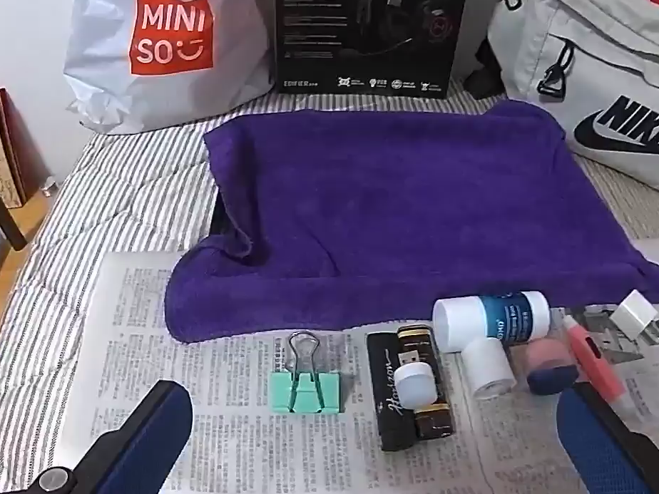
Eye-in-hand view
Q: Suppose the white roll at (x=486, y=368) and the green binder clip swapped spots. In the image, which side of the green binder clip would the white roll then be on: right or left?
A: Left
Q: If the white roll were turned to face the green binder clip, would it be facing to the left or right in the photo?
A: Left
